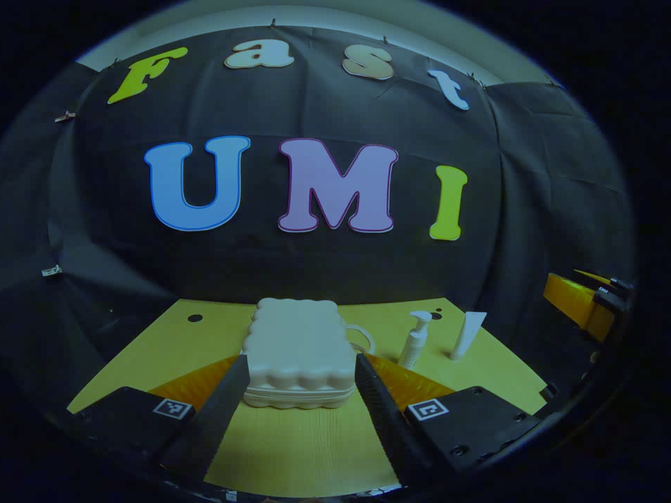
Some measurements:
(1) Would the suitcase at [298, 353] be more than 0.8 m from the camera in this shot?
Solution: no
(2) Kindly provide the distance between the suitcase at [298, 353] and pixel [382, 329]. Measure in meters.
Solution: 0.422 m
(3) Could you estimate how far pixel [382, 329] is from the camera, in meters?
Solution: 0.703 m
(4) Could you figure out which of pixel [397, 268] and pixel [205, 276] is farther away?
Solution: pixel [397, 268]
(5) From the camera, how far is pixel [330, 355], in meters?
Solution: 0.358 m
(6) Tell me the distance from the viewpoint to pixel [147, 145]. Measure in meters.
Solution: 0.443 m
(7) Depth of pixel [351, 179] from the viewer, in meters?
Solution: 0.633 m
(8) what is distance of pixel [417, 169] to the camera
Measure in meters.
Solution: 0.669 m
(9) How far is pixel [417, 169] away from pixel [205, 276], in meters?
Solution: 0.827 m
